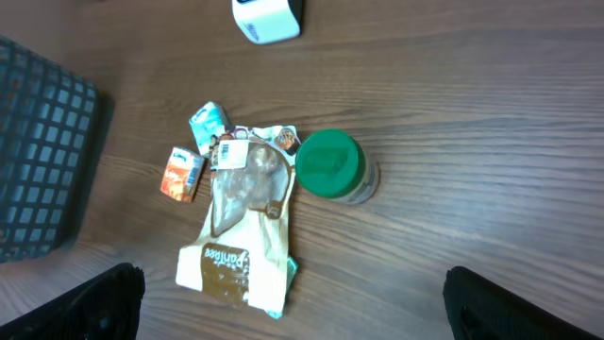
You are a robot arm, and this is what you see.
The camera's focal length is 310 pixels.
The camera is separated from the point at [497, 173] by 0.294 meters.
The difference in camera distance, the point at [281, 77] minus the point at [561, 263], is 0.183 meters.
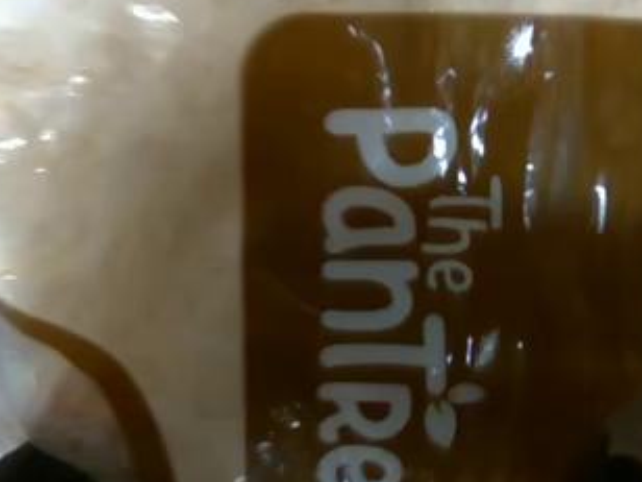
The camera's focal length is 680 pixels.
The camera is separated from the point at [574, 301] by 0.091 meters.
